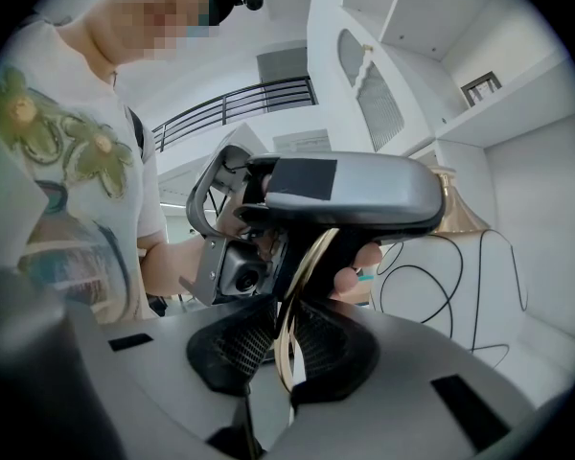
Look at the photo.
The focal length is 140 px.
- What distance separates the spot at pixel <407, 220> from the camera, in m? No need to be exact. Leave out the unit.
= 0.06
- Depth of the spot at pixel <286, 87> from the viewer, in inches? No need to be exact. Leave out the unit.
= 73
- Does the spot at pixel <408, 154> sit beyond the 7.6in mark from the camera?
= Yes.
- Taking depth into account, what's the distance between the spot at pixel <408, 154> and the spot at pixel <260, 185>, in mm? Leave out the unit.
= 394
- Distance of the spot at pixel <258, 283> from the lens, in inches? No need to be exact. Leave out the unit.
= 5
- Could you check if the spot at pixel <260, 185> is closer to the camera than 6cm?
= No.
